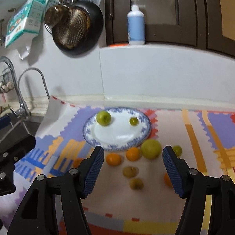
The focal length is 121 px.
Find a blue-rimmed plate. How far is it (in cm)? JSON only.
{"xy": [92, 137], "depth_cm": 33.9}
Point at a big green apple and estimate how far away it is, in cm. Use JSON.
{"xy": [151, 148], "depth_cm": 26.1}
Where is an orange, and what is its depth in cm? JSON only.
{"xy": [132, 154], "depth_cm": 26.7}
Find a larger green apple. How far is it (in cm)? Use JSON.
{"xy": [103, 118], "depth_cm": 37.6}
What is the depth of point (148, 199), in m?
0.19
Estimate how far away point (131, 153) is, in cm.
26.7
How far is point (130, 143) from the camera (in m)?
0.31
